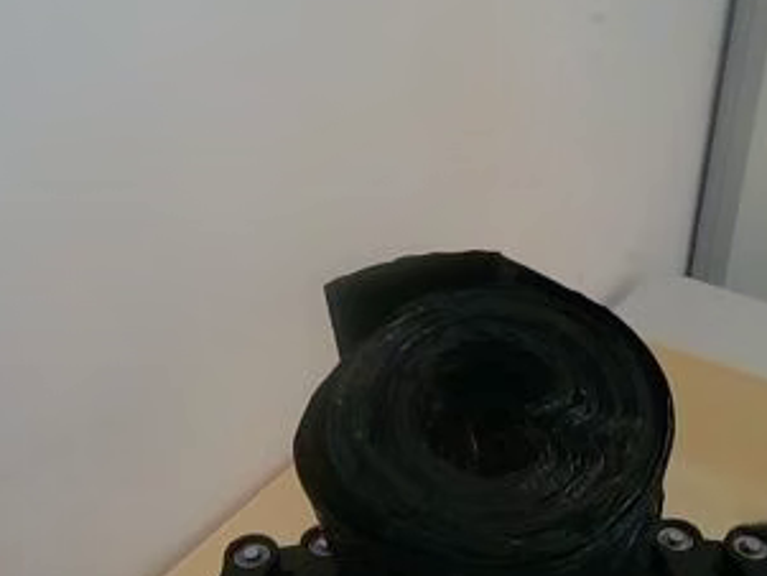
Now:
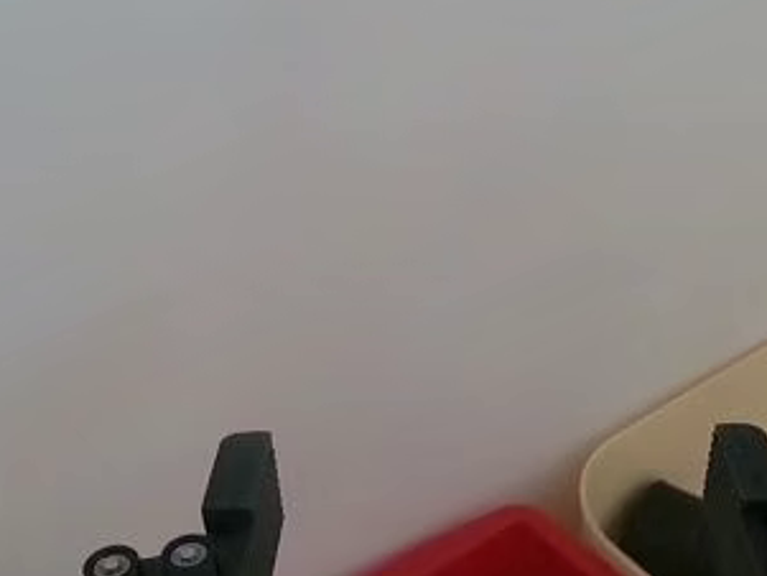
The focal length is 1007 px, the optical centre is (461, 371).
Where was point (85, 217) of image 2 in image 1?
out of view
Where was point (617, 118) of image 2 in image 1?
[46, 271]
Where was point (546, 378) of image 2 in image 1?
[43, 553]
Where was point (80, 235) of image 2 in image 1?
out of view
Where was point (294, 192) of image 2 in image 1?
out of view
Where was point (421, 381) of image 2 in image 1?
out of view
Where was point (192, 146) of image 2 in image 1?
out of view
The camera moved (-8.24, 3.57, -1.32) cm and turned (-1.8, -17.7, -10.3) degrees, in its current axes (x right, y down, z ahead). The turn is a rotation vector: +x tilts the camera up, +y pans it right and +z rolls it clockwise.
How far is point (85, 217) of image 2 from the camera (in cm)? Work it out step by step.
In image 1: out of view, so can't triangulate
Depth by eye ≈ 26.2 cm
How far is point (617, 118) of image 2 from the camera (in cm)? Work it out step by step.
In image 1: (46, 271)
Lens distortion: small
Corrected for the turn = (46, 271) rotated by (1.8, 17.7, 10.3) degrees = (401, 206)
Parallax in x = 401 − 617 = -216 px
Pixels from centre = 401 − 461 = -60 px
Depth = (focal length × move right − pixels from centre × move ahead) / parallax = (1007 × (-8.24) − (-60) × (-1.32)) / (-216) = (-8297.68 − 79.2) / (-216) = -8376.88 / (-216) = 38.8 cm
